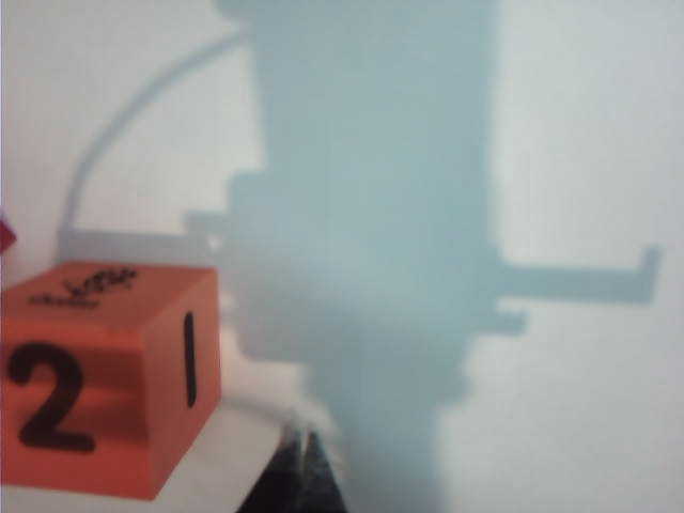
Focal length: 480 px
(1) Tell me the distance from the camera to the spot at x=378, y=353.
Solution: 163 millimeters
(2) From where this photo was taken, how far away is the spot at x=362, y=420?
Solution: 170 millimeters
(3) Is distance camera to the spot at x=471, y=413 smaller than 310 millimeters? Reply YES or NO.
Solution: YES
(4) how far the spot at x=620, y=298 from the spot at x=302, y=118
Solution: 112 millimeters
